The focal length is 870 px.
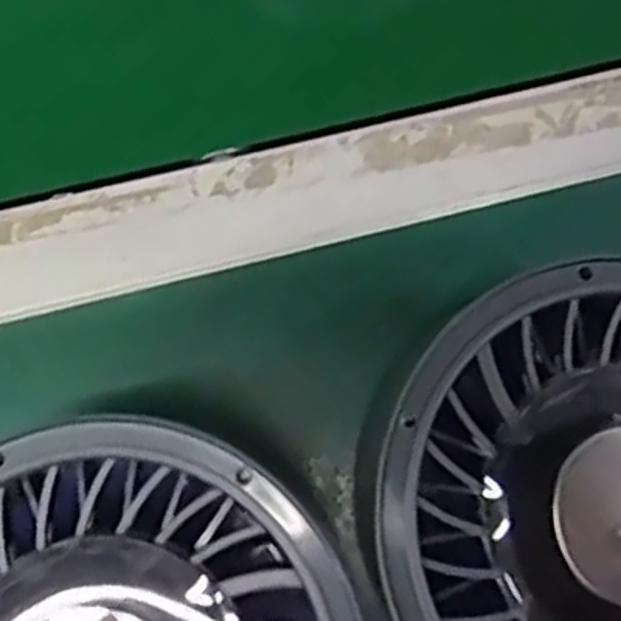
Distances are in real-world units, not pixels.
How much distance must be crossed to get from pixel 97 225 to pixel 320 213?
8.3 centimetres

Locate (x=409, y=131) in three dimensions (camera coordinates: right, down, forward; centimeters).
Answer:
(3.8, -6.9, 32.9)

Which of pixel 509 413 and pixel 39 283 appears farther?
pixel 39 283

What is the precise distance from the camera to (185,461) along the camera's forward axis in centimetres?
24.3

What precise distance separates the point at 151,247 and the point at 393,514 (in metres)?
0.136

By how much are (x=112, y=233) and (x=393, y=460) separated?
14.0cm

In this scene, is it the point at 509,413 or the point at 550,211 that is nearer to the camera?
the point at 509,413

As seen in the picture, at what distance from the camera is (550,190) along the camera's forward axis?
327 millimetres

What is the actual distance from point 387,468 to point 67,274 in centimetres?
14.4

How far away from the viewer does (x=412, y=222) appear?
1.049 feet

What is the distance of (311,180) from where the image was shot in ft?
1.071

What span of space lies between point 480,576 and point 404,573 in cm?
2.0

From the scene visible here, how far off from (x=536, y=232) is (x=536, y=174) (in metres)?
0.023

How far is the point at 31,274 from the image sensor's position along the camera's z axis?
0.321m

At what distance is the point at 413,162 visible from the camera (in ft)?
1.070

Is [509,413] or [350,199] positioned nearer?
[509,413]

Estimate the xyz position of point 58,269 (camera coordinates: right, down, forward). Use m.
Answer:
(-0.092, -0.016, 0.321)

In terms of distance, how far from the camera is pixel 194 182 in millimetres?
326

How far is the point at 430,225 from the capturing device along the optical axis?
31.9cm

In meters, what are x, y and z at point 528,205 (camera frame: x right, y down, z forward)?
(0.082, -0.040, 0.325)

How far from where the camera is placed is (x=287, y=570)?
0.799 feet
